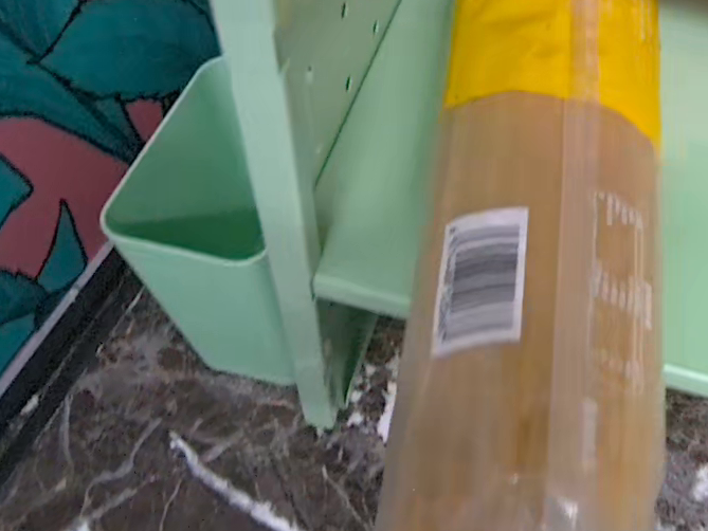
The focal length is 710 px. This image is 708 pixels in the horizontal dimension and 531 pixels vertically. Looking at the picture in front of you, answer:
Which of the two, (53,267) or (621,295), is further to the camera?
(53,267)

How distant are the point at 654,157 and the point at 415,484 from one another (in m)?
0.12

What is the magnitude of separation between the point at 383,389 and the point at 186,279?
111 mm

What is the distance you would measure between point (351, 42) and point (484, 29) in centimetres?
4.5

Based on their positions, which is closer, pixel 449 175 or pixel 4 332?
pixel 449 175

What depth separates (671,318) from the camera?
0.21 m

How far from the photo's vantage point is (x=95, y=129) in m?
0.41

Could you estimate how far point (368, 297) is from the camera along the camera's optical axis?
22.5 centimetres

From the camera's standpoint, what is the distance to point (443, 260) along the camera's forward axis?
0.19 metres

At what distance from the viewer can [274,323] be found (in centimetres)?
28.2

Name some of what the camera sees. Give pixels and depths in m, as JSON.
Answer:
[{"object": "yellow-ended spaghetti pack", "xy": [531, 274], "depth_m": 0.182}]

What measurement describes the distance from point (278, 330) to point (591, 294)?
13.7cm

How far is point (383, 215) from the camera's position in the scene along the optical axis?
238 mm

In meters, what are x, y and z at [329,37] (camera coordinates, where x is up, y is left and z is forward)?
(0.065, 0.006, 0.224)

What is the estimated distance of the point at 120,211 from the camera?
279 mm

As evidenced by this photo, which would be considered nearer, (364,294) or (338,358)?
(364,294)

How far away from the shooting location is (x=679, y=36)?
10.76 inches

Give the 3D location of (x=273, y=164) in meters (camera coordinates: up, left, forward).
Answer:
(0.024, 0.018, 0.185)
